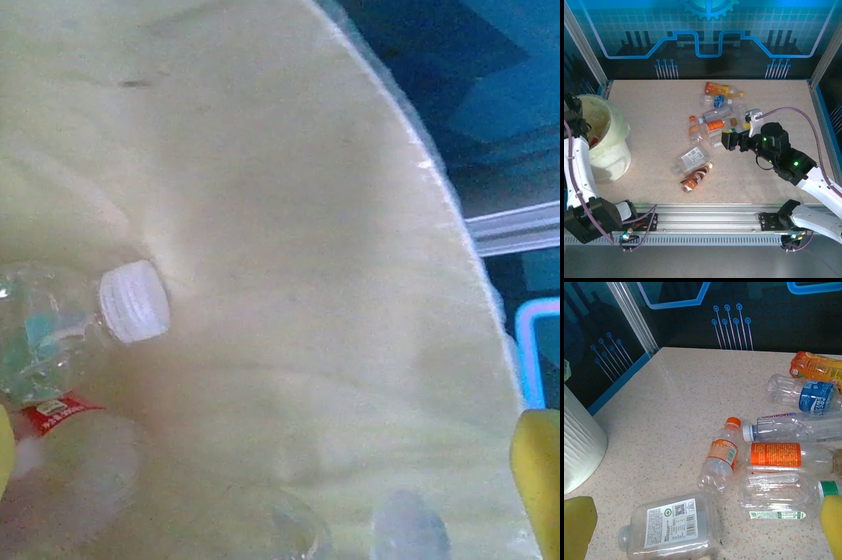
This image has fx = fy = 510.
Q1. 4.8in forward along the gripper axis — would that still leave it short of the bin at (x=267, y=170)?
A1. no

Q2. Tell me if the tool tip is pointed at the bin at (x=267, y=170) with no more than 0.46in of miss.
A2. no

